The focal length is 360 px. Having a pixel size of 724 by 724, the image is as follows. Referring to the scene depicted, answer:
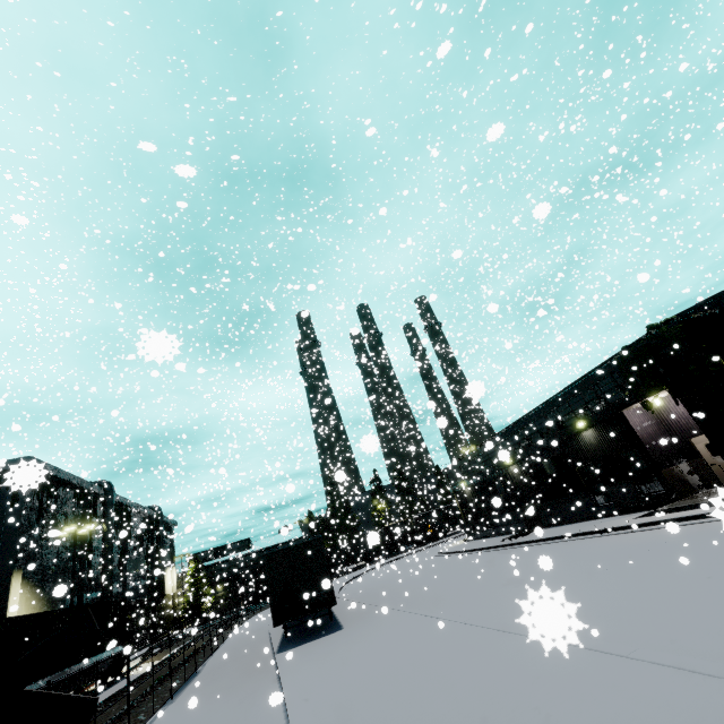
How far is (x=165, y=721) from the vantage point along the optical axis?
10.8m

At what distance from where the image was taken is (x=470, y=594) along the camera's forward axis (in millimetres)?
15047

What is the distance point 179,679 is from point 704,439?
90.9 feet

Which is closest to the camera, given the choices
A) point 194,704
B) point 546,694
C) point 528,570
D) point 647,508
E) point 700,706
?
point 700,706

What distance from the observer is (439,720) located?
18.4 feet

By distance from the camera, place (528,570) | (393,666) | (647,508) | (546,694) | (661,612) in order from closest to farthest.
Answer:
(546,694), (661,612), (393,666), (528,570), (647,508)

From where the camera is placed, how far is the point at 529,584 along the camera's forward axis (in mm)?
13484

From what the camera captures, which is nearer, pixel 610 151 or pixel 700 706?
pixel 700 706

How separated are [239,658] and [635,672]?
19.6 metres

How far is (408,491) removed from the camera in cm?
7731

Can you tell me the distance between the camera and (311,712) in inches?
296

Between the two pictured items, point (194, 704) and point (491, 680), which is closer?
point (491, 680)

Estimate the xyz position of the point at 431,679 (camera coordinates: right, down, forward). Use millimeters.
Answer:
(1384, 6311, 7199)

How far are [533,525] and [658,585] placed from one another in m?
21.6

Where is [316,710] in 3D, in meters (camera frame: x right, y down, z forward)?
(-0.95, 7.22, 7.49)

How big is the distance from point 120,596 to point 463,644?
46.9 metres

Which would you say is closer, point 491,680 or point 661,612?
point 491,680

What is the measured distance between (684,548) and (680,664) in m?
9.15

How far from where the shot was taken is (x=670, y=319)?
56.6ft

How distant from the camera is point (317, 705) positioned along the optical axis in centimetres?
777

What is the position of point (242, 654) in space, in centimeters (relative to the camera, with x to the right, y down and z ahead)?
(-625, 1532, 1897)

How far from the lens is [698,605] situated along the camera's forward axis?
7.29m

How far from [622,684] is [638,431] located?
1899 cm
